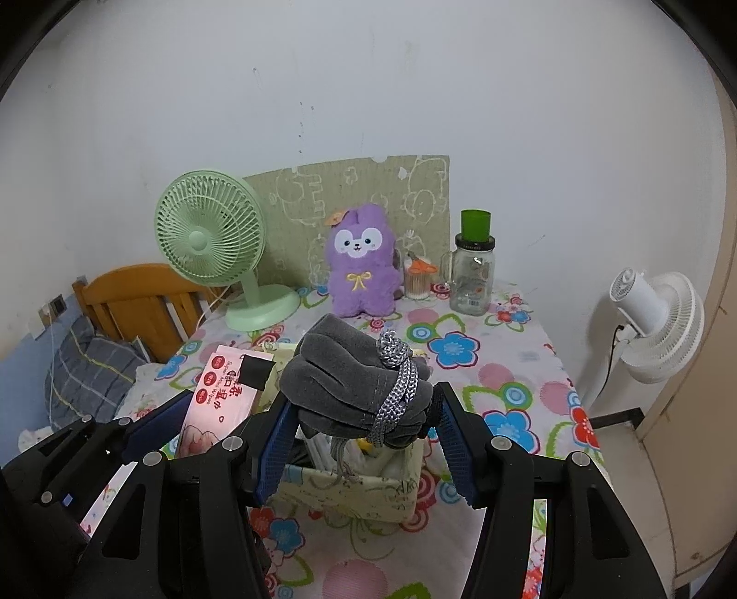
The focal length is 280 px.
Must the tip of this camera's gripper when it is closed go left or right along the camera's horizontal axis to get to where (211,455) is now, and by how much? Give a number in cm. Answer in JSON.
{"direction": "left", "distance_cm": 4.6}

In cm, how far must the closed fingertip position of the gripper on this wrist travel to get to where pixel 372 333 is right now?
35.6

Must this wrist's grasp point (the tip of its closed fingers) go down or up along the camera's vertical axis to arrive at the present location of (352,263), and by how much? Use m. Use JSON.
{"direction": "up", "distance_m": 0.131}

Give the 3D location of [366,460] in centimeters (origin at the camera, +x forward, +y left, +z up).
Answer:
(25.2, -0.1, -14.0)

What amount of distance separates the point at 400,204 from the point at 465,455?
55.0 centimetres

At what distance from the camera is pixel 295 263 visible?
65.0 cm

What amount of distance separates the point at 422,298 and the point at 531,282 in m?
0.287

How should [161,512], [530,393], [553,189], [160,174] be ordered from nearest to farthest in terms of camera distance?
1. [161,512]
2. [530,393]
3. [553,189]
4. [160,174]

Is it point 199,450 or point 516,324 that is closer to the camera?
point 199,450

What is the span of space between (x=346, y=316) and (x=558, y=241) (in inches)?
20.10

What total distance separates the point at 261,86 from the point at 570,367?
1116 millimetres

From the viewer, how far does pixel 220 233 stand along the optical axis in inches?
15.26

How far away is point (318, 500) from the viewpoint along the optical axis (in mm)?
203

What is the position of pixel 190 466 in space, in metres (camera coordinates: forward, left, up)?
(0.065, 0.053, -0.046)

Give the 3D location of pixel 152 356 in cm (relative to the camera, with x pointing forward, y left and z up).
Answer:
(84.8, 81.1, -15.5)

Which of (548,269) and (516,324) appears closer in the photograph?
(516,324)

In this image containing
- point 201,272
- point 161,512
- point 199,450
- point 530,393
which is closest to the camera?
point 161,512

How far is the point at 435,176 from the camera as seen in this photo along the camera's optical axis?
50.8cm

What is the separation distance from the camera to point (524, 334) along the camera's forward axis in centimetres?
43.4

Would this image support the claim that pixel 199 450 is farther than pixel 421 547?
No

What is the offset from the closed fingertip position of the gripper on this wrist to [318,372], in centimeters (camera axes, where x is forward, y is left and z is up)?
(-3.3, 1.7, 1.7)

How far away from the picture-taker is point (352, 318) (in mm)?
531

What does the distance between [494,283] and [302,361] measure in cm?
59.2

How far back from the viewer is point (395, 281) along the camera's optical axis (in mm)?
523

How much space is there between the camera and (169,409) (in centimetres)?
11.1

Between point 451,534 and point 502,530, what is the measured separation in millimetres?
226

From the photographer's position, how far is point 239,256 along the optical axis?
0.427 meters
